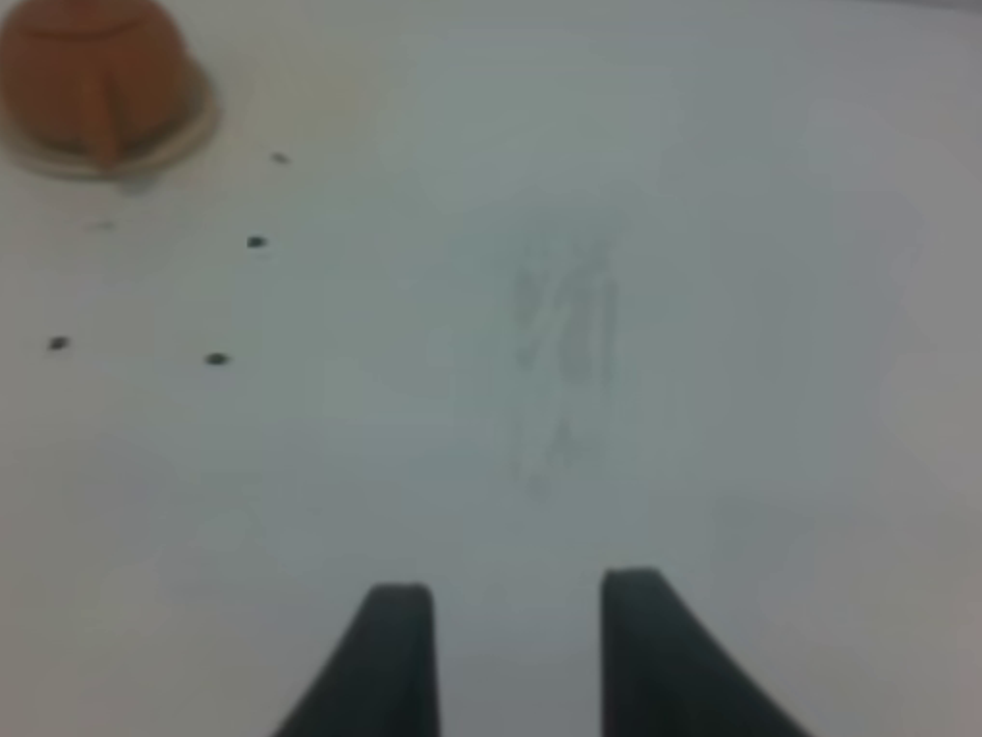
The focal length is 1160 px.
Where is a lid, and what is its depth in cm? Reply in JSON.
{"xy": [83, 6], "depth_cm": 52.7}
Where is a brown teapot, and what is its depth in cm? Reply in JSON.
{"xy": [91, 66], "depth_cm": 52.1}
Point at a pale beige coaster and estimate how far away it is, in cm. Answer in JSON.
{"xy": [45, 161], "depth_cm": 53.7}
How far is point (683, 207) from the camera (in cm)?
54.2
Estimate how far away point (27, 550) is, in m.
0.402
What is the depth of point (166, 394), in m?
0.451
